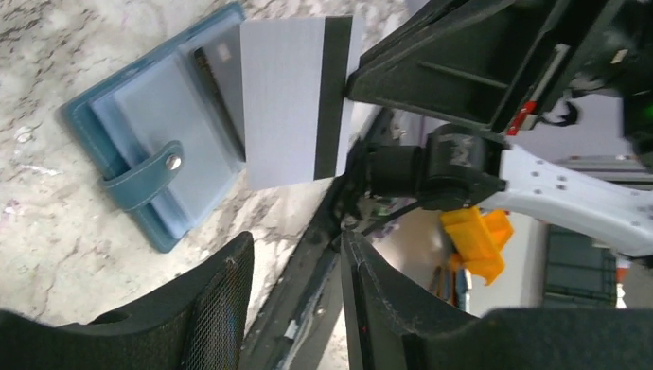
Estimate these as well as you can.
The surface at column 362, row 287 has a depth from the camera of 93 mm.
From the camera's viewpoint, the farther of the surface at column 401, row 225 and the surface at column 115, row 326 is the surface at column 401, row 225.
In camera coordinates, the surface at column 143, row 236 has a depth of 241 mm.
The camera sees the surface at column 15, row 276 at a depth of 184 mm.
